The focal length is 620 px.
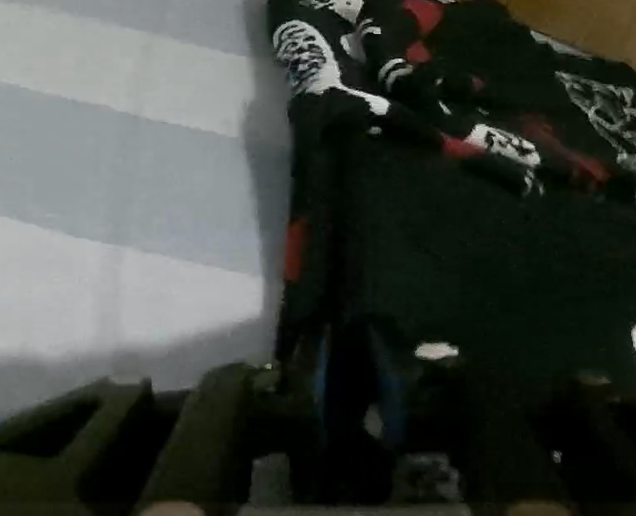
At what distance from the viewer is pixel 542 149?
0.836ft

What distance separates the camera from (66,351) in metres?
0.164

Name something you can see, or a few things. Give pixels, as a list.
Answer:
- black garment (548, 218)

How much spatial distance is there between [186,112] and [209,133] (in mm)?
14

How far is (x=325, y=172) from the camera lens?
0.709 feet

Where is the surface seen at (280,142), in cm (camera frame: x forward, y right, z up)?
(25.4, -1.6, 4.7)

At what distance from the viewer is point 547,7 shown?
425 millimetres

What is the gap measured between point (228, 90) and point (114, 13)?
0.075 m

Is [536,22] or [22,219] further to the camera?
[536,22]

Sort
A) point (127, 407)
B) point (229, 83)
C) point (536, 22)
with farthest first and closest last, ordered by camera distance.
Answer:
point (536, 22), point (229, 83), point (127, 407)

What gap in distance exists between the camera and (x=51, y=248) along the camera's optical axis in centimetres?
18.3

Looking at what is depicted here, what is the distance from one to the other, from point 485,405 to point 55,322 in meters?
0.128

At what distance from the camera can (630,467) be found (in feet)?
0.225

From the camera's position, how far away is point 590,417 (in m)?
0.084

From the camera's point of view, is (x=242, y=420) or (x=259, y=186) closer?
(x=242, y=420)

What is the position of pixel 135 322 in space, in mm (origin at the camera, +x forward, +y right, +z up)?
(179, -54, -20)

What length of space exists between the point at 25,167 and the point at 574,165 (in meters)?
0.223

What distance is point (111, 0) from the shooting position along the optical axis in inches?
11.05
